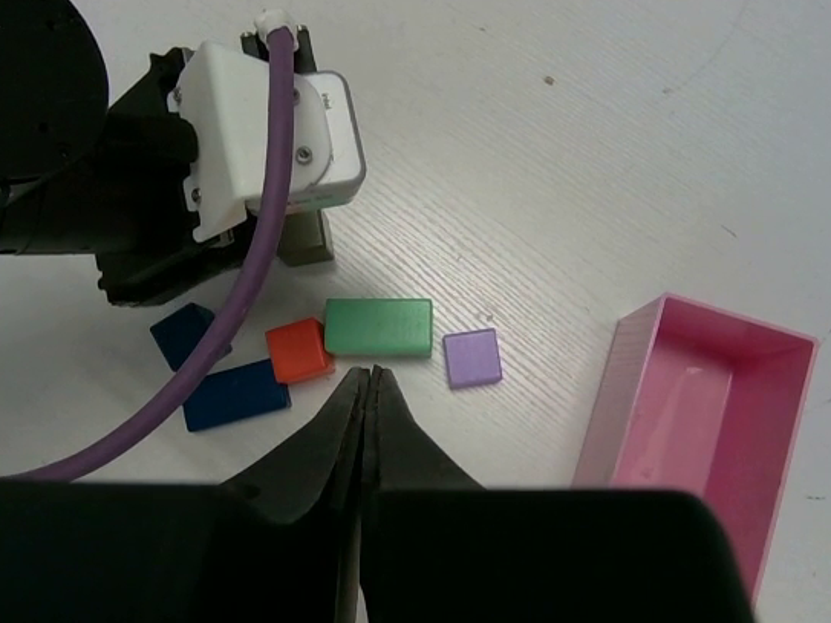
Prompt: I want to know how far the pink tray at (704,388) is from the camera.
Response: approximately 34.3 centimetres

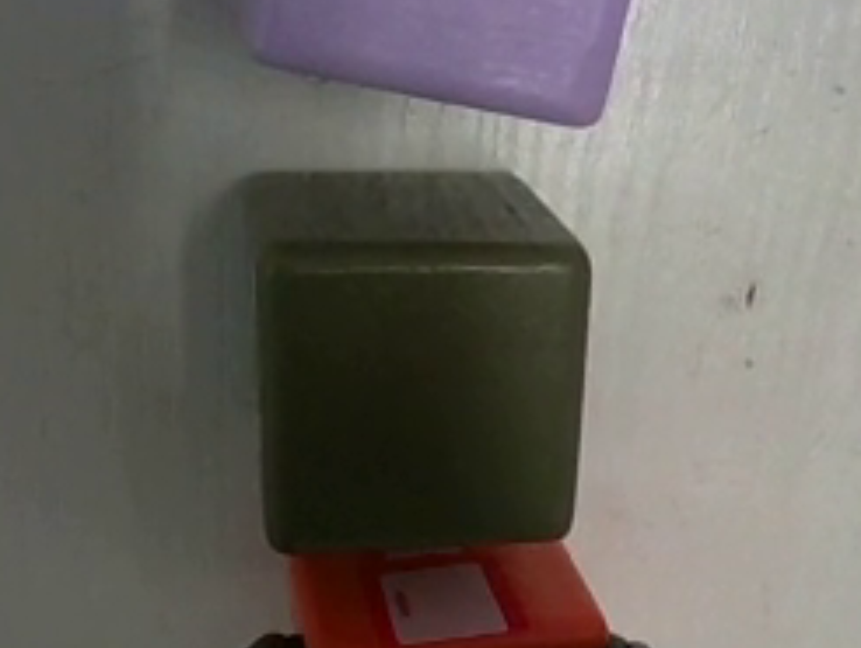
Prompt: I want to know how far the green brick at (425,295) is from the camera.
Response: approximately 11.8 centimetres

